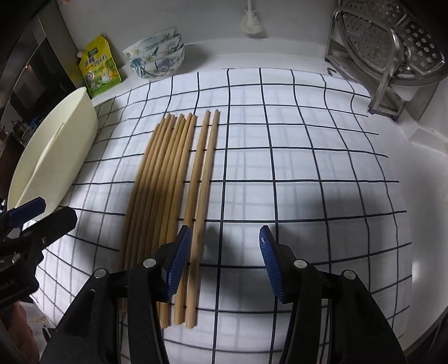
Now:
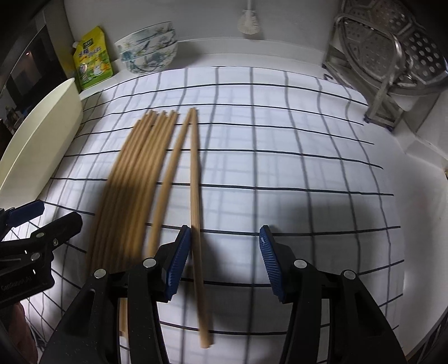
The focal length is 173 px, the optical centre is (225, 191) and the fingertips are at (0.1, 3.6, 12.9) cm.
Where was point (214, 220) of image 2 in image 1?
[239, 211]
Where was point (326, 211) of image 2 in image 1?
[337, 198]
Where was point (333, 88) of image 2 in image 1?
[337, 83]
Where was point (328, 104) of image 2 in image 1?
[334, 99]
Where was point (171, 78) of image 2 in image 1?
[184, 82]
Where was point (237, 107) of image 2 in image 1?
[250, 107]
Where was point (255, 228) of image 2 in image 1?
[276, 216]
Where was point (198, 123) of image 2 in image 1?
[217, 124]
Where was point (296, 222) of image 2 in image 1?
[312, 209]
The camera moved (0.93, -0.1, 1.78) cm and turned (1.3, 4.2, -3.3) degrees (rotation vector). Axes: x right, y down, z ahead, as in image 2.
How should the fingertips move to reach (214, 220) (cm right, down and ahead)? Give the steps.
Same point in image 1: (239, 211)
Lens distortion: too large to triangulate
Estimated depth ≈ 13.3 cm
Right of the camera = (x - centre x) * depth / focal length = (214 - 225) * 13.3 / 173 = -0.8 cm
Down from the camera = (y - centre y) * depth / focal length = (220 - 191) * 13.3 / 173 = 2.2 cm
Offset = (right, down, depth) - fingertips = (-0.8, 2.2, 13.3) - (0.1, 3.6, 12.9) = (-0.9, -1.4, 0.4) cm
Between the fingers? maybe
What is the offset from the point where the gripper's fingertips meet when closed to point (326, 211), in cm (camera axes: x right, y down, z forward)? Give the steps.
Same point in image 1: (337, 198)
Lens distortion: too large to triangulate
Estimated depth ≈ 13.1 cm
Right of the camera ≈ 8.8 cm
Down from the camera ≈ 1.7 cm
Offset = (right, down, depth) - fingertips = (8.8, 1.7, 13.1) - (0.1, 3.6, 12.9) = (8.7, -1.9, 0.2) cm
Between the fingers? no
